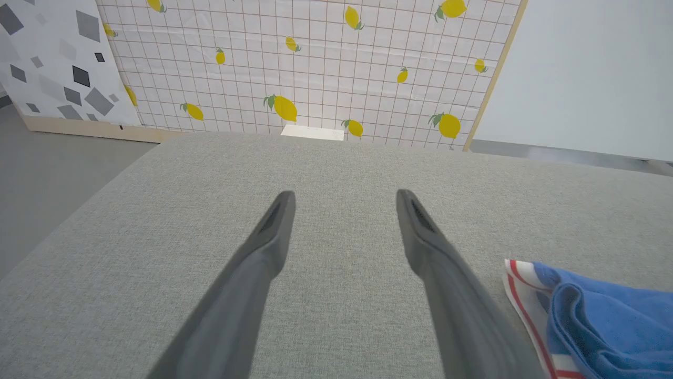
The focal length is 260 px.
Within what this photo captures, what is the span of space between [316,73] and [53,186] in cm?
97.6

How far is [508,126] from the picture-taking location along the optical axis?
1.089 meters

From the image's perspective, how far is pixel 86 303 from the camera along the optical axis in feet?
0.624

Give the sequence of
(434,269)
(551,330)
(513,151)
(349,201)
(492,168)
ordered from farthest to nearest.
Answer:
(513,151), (492,168), (349,201), (551,330), (434,269)

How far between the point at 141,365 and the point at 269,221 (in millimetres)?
169

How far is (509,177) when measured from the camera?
37.5cm

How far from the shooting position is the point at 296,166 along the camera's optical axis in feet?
1.173

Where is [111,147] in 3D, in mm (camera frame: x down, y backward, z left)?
(-128, -1021, 926)

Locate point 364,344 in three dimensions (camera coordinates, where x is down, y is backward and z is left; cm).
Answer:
(12.0, -18.1, -2.1)

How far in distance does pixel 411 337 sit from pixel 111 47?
3.834 ft

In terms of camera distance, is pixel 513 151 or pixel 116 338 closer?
pixel 116 338

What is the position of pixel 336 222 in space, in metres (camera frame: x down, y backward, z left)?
(0.046, -0.272, -0.001)

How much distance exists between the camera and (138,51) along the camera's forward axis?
82.6cm

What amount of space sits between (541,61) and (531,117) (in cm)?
22.8

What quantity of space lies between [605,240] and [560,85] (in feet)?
3.300

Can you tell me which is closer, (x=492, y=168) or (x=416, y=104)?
(x=492, y=168)

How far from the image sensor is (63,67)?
0.869 m

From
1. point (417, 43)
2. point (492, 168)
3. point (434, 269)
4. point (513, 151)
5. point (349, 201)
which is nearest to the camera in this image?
point (434, 269)

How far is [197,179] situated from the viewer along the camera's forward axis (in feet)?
1.064

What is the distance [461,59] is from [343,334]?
865 mm

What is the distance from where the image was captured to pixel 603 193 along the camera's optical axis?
358 mm

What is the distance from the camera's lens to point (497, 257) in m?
0.246

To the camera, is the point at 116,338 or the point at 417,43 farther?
the point at 417,43
